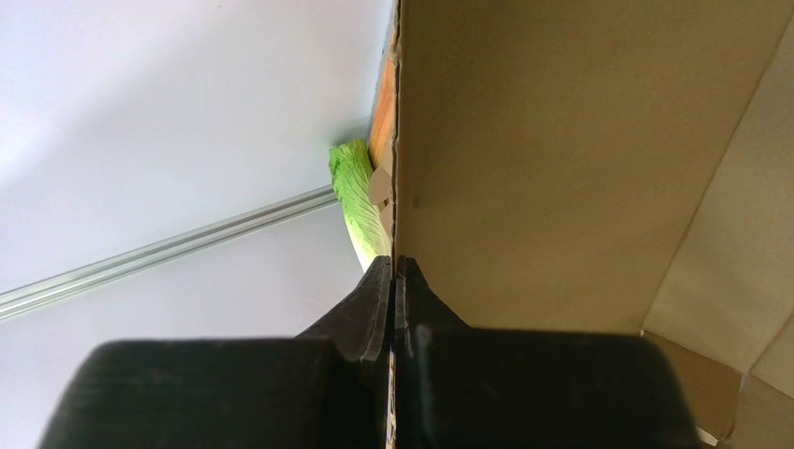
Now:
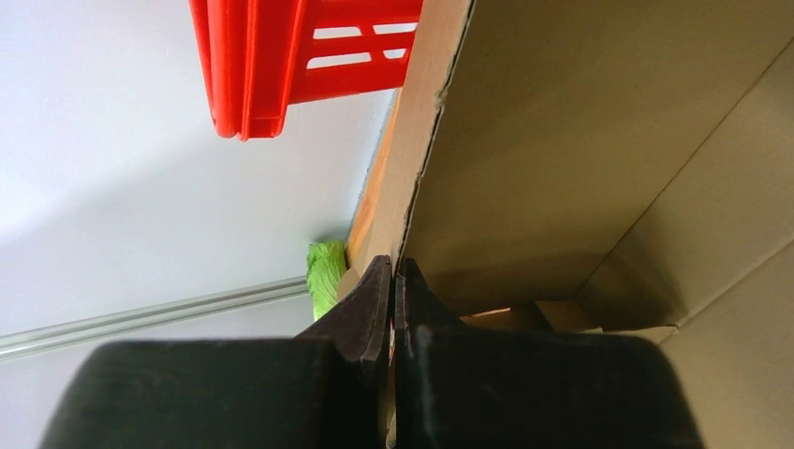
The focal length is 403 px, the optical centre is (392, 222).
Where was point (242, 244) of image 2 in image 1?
[259, 156]
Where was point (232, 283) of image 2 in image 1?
[256, 201]
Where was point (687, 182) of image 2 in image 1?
out of view
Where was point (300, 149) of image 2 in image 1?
[306, 32]
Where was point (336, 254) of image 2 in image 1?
[360, 155]
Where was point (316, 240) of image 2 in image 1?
[336, 143]
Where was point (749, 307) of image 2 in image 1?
out of view
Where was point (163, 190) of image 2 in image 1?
[164, 100]
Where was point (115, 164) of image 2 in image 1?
[105, 72]
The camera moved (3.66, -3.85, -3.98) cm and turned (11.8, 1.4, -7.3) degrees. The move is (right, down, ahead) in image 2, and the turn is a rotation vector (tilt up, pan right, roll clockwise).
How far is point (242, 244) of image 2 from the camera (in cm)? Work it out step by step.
Match in image 1: (259, 156)
Lens distortion: small
With the camera's turn undone = (259, 156) rotated by (-11.8, -1.4, 7.3) degrees = (254, 222)
Shift in y = 222 - 244 = -22 px
Pixels from centre = 222 - 222 = 0 px
Depth = (focal length * move down - pixels from centre * move ahead) / shift = (403 * (-3.85) - 0 * (-3.98)) / (-22) = (-1551.55 - 0) / (-22) = -1551.55 / (-22) = 70.5 cm
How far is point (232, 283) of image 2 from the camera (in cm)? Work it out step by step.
Match in image 1: (256, 201)
Lens distortion: small
With the camera's turn undone = (256, 201) rotated by (-11.8, -1.4, 7.3) degrees = (243, 266)
Shift in y = 266 - 283 = -17 px
Pixels from centre = 266 - 222 = 44 px
Depth = (focal length * move down - pixels from centre * move ahead) / shift = (403 * (-3.85) - 44 * (-3.98)) / (-17) = (-1551.55 - (-175.12)) / (-17) = -1376.43 / (-17) = 81.0 cm
